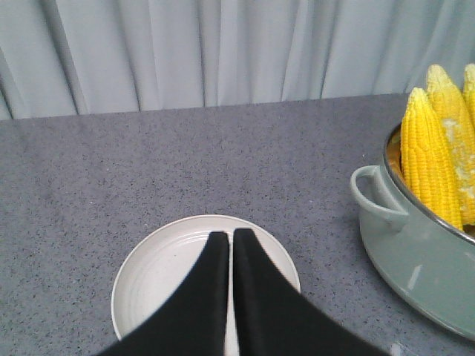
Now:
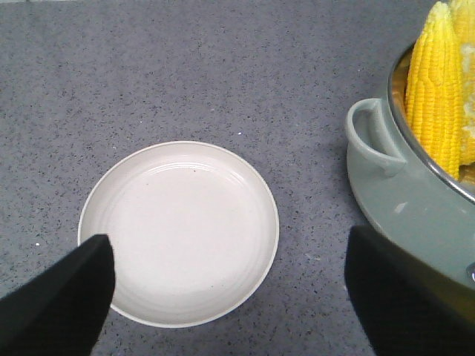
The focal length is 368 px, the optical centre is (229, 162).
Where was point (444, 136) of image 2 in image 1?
[441, 193]
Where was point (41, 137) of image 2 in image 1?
[82, 218]
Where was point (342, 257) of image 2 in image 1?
[366, 322]
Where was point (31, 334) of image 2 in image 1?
on the gripper
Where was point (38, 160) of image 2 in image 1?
[78, 237]
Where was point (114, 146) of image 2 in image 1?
[146, 223]
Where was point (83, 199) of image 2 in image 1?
[116, 270]
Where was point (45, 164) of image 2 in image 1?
[84, 241]
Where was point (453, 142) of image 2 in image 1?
[450, 199]
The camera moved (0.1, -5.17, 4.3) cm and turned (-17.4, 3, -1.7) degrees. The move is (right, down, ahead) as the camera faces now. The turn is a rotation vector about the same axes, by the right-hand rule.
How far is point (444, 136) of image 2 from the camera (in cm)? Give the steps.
In image 1: (441, 193)
Lens distortion: small
Corrected for the turn = (441, 193) rotated by (17.4, -3, 1.7) degrees = (420, 87)
Disparity in y = 87 - 136 = -49 px
Pixels from centre = 87 - 162 = -75 px
Depth = (focal length * move down - pixels from centre * move ahead) / disparity = (368 * (-5.17) - (-75) * 4.3) / (-49) = (-1902.56 - (-322.5)) / (-49) = -1580.06 / (-49) = 32.2 cm
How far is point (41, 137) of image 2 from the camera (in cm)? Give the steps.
In image 1: (82, 218)
Lens distortion: small
Corrected for the turn = (82, 218) rotated by (17.4, -3, 1.7) degrees = (59, 101)
Disparity in y = 101 - 137 = -36 px
Pixels from centre = 101 - 162 = -61 px
Depth = (focal length * move down - pixels from centre * move ahead) / disparity = (368 * (-5.17) - (-61) * 4.3) / (-36) = (-1902.56 - (-262.3)) / (-36) = -1640.26 / (-36) = 45.6 cm
